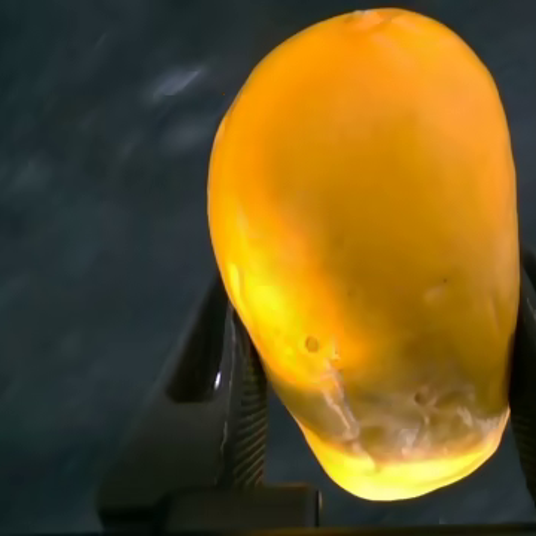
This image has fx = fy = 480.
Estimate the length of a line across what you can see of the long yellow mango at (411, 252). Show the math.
Physical size ≈ 5.0 cm
Edge pixels: (217, 263), (518, 247)
Size in the image = √((518 - 217)² + (263 - 247)²) = 301 px
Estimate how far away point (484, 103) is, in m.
0.071
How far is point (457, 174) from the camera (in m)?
0.067
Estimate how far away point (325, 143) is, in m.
0.065
